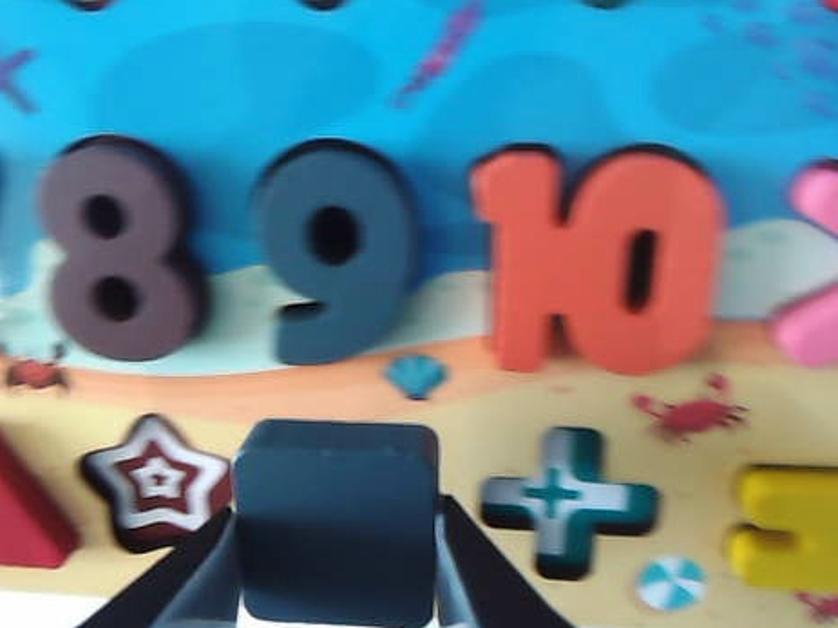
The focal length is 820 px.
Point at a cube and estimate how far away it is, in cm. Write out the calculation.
Position in the image: (333, 491)
Edge pixels: (331, 624), (338, 422)
Span in the image = sqrt((338 - 331)^2 + (624 - 422)^2) = 202 px
Physical span ≈ 3.2 cm
Depth = focal length * physical span / span in the image = 820 * 3.2 / 202 = 13.0 cm
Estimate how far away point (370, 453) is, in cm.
12.2
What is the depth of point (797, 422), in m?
0.150
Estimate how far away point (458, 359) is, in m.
0.151
